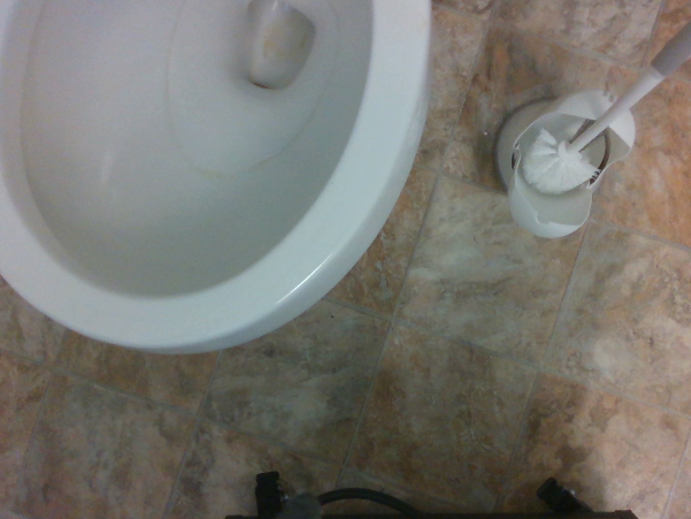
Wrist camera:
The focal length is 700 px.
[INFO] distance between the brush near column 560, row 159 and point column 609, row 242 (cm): 17.4
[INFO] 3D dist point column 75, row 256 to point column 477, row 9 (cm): 59.5
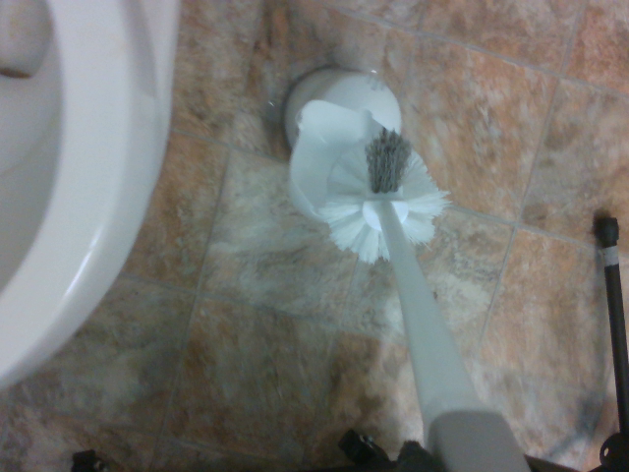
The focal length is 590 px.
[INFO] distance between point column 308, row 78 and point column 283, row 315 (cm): 31.0
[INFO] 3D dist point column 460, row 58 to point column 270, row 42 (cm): 24.5
